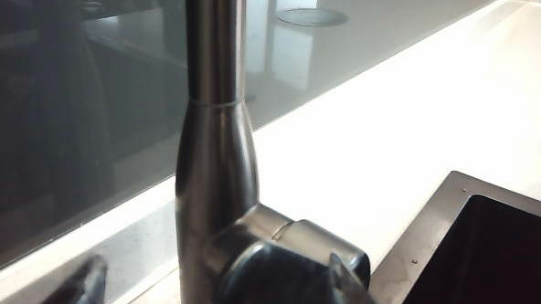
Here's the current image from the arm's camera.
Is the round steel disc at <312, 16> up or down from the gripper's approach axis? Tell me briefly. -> Move the gripper down.
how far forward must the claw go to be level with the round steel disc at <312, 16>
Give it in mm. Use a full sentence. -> The approach-axis offset between the TCP and the round steel disc at <312, 16> is 296 mm.
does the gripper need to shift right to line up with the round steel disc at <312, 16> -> Yes.
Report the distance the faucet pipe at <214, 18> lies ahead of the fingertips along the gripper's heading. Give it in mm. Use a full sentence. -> The approach-axis offset between the TCP and the faucet pipe at <214, 18> is 88 mm.
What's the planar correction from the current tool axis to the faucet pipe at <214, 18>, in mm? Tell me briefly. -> It's 8 mm to the left and 31 mm up.
